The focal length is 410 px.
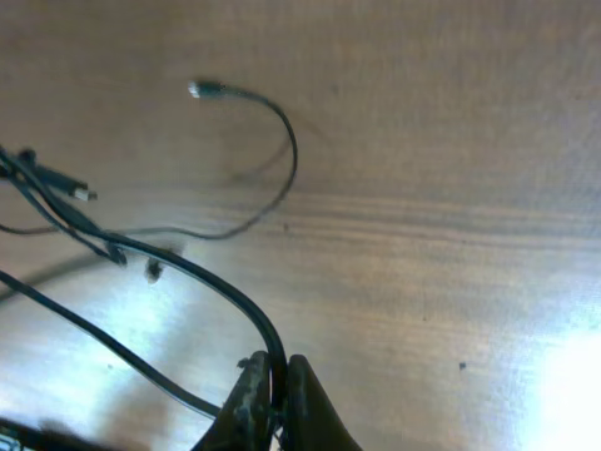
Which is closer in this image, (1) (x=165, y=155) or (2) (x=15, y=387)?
(1) (x=165, y=155)

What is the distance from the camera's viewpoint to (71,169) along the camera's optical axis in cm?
42.4

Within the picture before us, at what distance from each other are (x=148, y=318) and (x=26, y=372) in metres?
0.27

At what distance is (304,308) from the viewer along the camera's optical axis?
364 millimetres

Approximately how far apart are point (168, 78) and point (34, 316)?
1.223 ft

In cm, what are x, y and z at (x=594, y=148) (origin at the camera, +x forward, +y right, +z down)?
(26.1, 18.5, -4.9)

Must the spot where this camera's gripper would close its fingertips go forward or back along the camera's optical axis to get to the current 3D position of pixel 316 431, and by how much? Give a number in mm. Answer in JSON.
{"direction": "back", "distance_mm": 35}

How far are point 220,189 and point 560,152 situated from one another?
25.9 centimetres

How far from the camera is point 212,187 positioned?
0.37m

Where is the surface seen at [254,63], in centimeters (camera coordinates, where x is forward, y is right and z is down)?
(32.5, -3.7, -13.1)

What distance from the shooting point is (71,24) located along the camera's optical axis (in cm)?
37.9

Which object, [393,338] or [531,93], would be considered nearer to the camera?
[531,93]

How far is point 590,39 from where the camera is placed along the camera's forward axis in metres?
0.25

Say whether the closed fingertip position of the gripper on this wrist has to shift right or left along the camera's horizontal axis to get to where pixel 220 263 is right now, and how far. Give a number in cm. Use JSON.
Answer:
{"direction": "left", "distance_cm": 7.2}

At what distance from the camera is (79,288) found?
1.531 ft

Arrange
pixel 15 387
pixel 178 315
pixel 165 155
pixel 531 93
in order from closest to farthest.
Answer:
pixel 531 93 → pixel 165 155 → pixel 178 315 → pixel 15 387

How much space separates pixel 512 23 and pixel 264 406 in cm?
28.5

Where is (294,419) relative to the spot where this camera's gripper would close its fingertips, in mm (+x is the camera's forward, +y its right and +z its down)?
(-30, 3, -4)

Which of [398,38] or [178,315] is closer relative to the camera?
[398,38]

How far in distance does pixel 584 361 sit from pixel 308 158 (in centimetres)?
24.9

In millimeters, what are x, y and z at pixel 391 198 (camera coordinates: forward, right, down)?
(314, 69, -21)

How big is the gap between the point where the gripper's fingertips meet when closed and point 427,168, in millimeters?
238

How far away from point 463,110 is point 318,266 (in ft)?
0.54

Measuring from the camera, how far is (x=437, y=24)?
27.4cm

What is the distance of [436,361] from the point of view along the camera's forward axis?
0.33 m

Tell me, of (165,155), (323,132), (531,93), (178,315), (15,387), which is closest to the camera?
(531,93)

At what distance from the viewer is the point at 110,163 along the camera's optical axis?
40.3 centimetres
